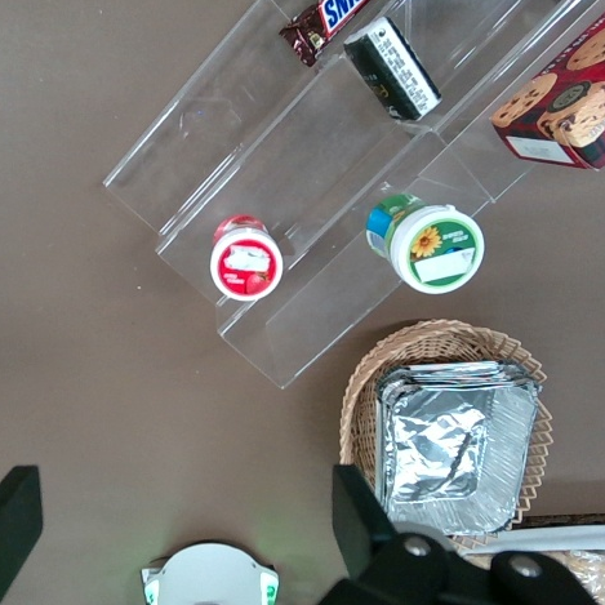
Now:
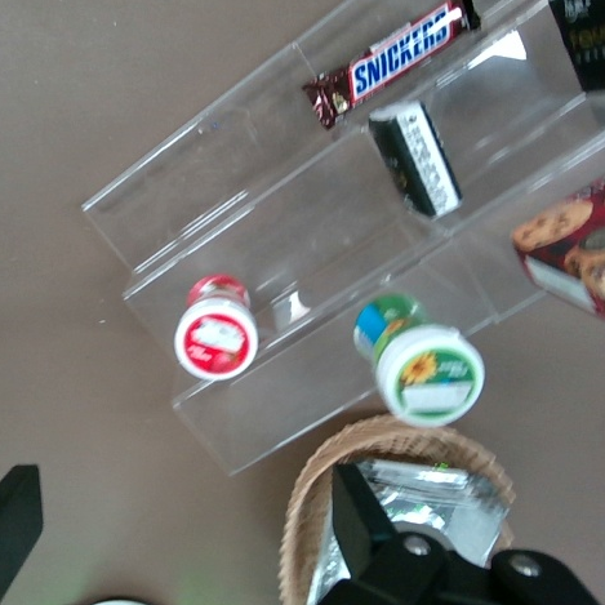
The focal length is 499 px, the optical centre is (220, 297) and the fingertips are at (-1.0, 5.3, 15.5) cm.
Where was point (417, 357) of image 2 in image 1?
[421, 232]
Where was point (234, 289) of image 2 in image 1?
[252, 223]
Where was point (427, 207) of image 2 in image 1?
[410, 109]
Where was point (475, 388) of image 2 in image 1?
[478, 250]
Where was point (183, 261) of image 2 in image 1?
[203, 210]
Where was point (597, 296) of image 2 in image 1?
[570, 143]
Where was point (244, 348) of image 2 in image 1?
[272, 267]
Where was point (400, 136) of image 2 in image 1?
[374, 50]
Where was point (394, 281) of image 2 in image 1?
[393, 187]
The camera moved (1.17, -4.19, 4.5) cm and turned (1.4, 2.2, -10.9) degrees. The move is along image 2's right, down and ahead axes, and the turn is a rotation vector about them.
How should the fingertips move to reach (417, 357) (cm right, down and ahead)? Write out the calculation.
In image 1: (421, 232)
Lens distortion: small
With the camera's turn undone = (421, 232) rotated by (-1.4, -2.2, 10.9) degrees = (406, 282)
Disparity in y = 282 - 357 = -75 px
Pixels from centre = 282 - 297 = -15 px
Depth = (focal length * move down - pixels from centre * move ahead) / disparity = (499 * (-4.19) - (-15) * 4.5) / (-75) = (-2090.81 - (-67.5)) / (-75) = -2023.31 / (-75) = 27.0 cm
Right of the camera = (x - centre x) * depth / focal length = (417 - 220) * 27.0 / 499 = 10.7 cm
Down from the camera = (y - centre y) * depth / focal length = (357 - 297) * 27.0 / 499 = 3.2 cm
From the fingertips = (right, down, depth) - fingertips = (10.7, 3.2, 27.0) - (-1.0, 5.3, 15.5) = (11.7, -2.1, 11.5) cm
Would closing now pinch that exact spot? no
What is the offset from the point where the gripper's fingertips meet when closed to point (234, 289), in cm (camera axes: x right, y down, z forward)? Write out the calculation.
In image 1: (252, 223)
Lens distortion: small
With the camera's turn undone = (252, 223) rotated by (-1.4, -2.2, 10.9) degrees = (245, 241)
Disparity in y = 241 - 289 = -48 px
Pixels from centre = 241 - 297 = -56 px
Depth = (focal length * move down - pixels from centre * move ahead) / disparity = (499 * (-4.19) - (-56) * 4.5) / (-48) = (-2090.81 - (-252)) / (-48) = -1838.81 / (-48) = 38.3 cm
Right of the camera = (x - centre x) * depth / focal length = (234 - 220) * 38.3 / 499 = 1.1 cm
Down from the camera = (y - centre y) * depth / focal length = (289 - 297) * 38.3 / 499 = -0.6 cm
From the fingertips = (right, down, depth) - fingertips = (1.1, -0.6, 38.3) - (-1.0, 5.3, 15.5) = (2.1, -5.9, 22.8) cm
Would closing now pinch that exact spot? no
